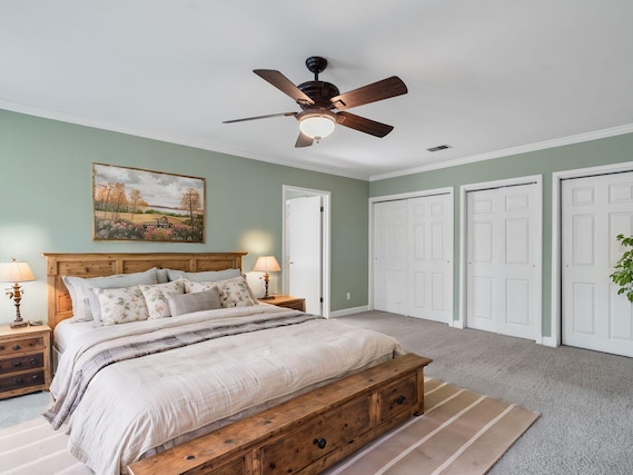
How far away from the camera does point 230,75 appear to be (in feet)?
8.90

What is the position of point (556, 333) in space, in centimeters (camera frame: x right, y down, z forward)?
(291, 116, 422)

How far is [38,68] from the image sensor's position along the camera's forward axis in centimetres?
267

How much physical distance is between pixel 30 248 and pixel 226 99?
2274 mm

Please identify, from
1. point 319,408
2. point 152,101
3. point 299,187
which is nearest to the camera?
point 319,408

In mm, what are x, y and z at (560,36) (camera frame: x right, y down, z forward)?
(1488, -1229, 2127)

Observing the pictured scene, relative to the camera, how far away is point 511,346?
4.27 m

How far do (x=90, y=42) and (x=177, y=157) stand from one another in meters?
2.00

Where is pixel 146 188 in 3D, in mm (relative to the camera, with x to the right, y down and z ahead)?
(-1882, -543, 4053)

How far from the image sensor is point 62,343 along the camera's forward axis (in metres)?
3.05

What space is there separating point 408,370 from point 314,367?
74cm

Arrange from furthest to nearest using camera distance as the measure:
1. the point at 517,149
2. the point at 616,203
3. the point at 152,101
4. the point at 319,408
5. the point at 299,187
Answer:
the point at 299,187 → the point at 517,149 → the point at 616,203 → the point at 152,101 → the point at 319,408

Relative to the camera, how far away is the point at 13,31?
222 centimetres

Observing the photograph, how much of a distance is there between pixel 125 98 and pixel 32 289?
6.42ft

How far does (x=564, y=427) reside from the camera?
2.42 meters

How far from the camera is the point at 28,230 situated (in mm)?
3400

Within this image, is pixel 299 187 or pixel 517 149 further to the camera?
pixel 299 187

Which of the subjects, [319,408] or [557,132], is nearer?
[319,408]

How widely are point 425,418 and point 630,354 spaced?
2.88 metres

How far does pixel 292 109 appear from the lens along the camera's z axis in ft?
11.0

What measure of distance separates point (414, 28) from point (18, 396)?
4.05 meters

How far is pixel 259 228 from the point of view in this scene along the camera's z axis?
4992 millimetres

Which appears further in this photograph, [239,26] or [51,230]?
[51,230]
